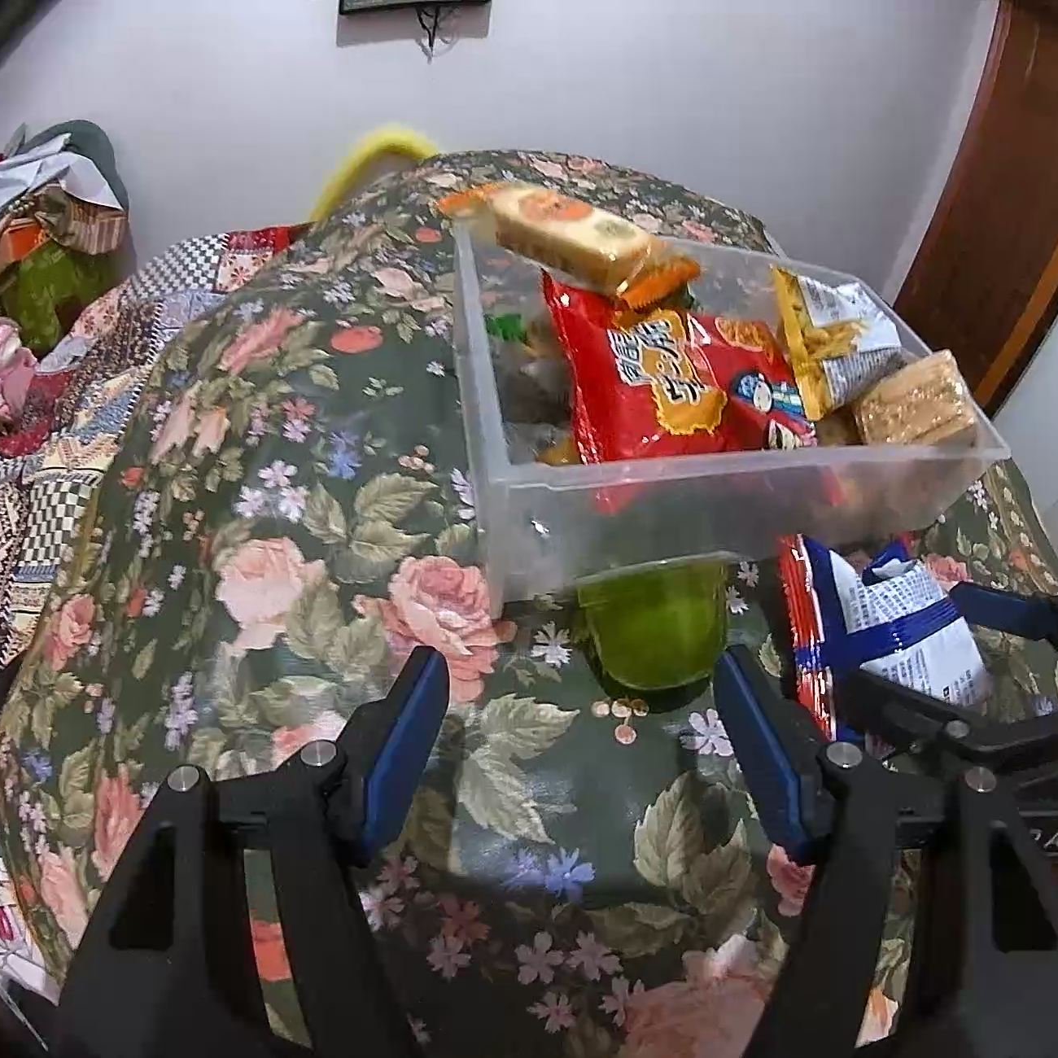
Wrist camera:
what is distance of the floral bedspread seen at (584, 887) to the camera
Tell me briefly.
About 11.7 cm.
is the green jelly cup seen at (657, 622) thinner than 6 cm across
yes
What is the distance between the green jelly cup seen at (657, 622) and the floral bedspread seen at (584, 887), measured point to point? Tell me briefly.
Around 8.4 cm, point to point.
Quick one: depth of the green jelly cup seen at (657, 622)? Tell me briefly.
It's about 14.9 cm away.
